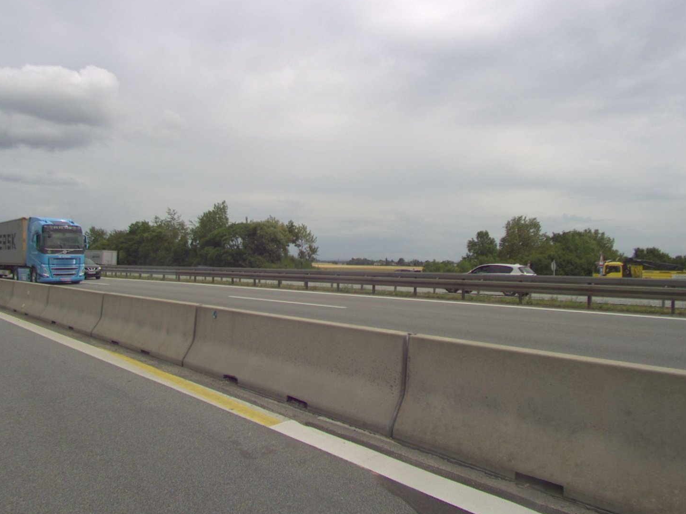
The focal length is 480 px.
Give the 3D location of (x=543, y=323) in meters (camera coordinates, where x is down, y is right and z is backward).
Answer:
(1.51, 4.67, -11.67)

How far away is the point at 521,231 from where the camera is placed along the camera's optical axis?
237 feet

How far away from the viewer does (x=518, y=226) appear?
7129 cm

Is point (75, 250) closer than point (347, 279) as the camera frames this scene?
No

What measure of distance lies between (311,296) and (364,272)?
4519 millimetres

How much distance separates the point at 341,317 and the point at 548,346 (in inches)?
207

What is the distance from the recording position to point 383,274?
19.8 m

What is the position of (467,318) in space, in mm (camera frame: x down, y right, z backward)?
(1513, 3121, -12406)

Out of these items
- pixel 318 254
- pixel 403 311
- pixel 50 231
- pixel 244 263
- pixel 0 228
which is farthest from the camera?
pixel 318 254

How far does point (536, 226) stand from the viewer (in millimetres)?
71528

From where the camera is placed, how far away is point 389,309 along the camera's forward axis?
48.0ft

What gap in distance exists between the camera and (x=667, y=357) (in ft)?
25.3

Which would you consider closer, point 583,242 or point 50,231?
point 50,231

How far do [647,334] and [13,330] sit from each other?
1296cm

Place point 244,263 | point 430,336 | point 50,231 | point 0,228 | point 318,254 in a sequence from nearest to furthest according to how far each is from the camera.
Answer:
point 430,336, point 50,231, point 0,228, point 244,263, point 318,254

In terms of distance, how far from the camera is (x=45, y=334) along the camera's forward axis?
8.91m

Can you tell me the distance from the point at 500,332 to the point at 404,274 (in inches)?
469

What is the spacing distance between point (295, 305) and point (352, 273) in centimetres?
555

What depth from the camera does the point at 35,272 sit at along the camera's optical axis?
2631 cm

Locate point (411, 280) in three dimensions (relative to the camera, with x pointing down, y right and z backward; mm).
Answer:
(1050, 3092, -22233)

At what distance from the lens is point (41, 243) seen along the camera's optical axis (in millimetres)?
28339

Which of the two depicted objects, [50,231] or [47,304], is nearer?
[47,304]

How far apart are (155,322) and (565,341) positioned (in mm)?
7198
